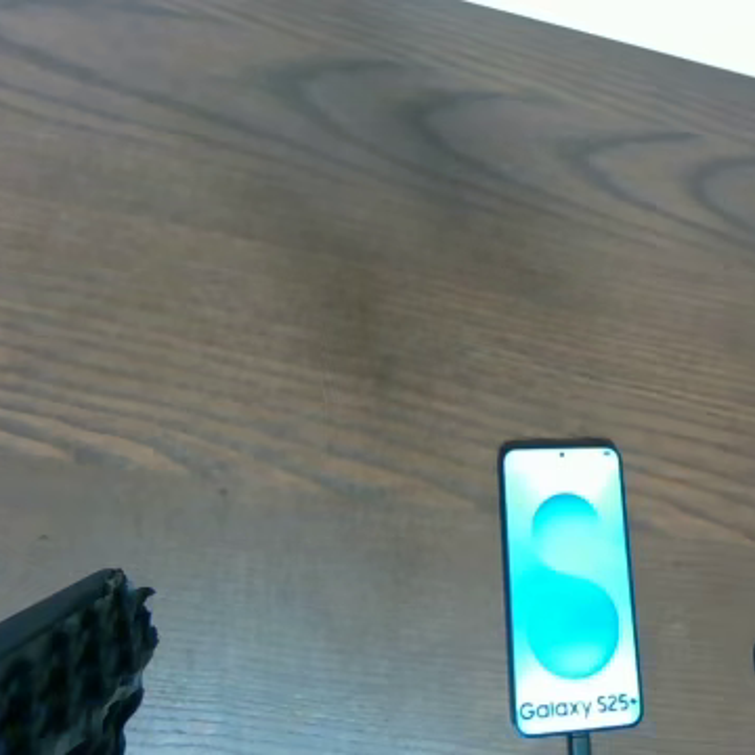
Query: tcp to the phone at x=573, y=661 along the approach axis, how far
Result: about 20 centimeters
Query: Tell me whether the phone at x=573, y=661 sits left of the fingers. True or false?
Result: false
